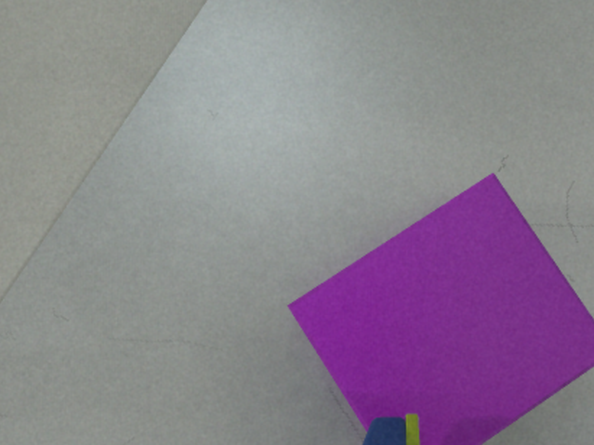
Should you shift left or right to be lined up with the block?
left

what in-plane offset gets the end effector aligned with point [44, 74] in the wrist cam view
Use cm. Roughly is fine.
11cm to the left, 6cm up

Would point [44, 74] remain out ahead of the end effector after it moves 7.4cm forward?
nope

